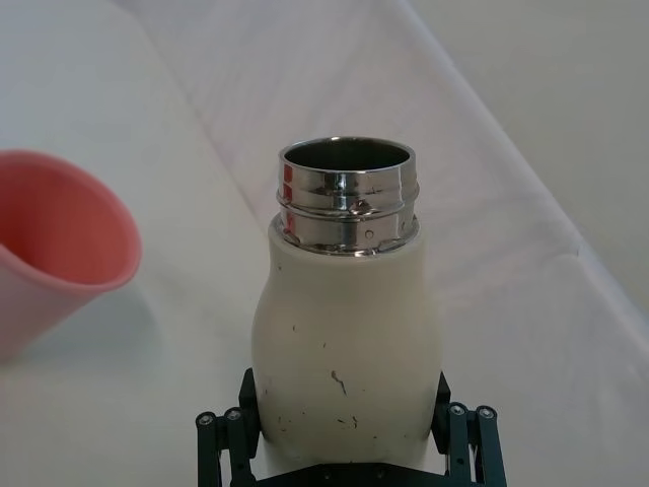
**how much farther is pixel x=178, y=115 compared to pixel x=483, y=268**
82 millimetres

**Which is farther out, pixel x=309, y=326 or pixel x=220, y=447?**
Pixel x=220, y=447

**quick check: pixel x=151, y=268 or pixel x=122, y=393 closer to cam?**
Pixel x=122, y=393

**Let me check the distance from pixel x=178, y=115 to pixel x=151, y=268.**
272 millimetres

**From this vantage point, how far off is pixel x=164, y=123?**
460 millimetres

